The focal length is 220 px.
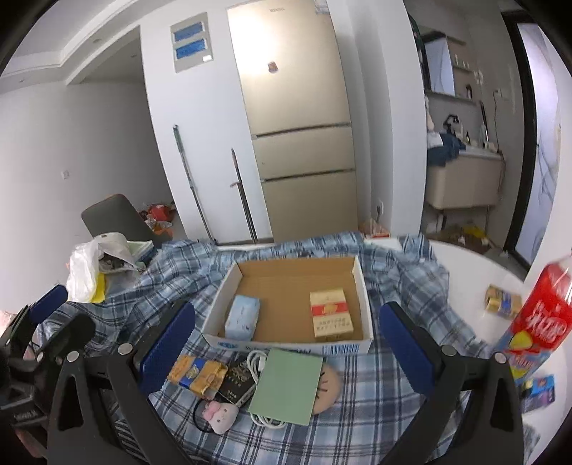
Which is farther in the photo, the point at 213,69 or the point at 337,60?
the point at 213,69

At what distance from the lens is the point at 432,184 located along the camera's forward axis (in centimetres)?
119.0

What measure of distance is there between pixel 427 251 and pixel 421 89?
1.096 metres

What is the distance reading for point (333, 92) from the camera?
34.82 inches

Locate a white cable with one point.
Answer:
(255, 361)

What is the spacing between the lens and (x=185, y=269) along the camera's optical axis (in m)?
0.475

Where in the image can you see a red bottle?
[540,318]

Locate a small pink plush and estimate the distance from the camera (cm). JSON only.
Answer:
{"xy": [219, 410], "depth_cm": 19.2}

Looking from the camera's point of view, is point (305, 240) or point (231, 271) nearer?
point (231, 271)

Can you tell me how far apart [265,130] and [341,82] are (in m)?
0.460

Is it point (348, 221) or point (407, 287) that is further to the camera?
point (348, 221)

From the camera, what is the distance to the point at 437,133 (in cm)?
99.5

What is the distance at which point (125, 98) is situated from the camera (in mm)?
2112

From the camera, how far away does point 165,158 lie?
62.36 inches

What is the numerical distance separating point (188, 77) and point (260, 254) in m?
1.620

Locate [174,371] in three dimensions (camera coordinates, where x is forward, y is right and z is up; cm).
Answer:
(24.4, -15.9, -19.0)

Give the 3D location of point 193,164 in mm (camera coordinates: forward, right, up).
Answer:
(1608, -744, 606)

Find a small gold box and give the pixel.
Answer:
(502, 302)

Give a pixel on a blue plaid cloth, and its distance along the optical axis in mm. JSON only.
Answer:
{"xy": [381, 381], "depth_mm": 219}

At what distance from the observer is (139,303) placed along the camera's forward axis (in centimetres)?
36.4

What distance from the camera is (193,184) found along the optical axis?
1.697 m

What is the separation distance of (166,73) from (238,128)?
83.9 centimetres

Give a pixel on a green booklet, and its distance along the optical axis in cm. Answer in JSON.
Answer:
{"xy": [286, 387], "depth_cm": 21.5}
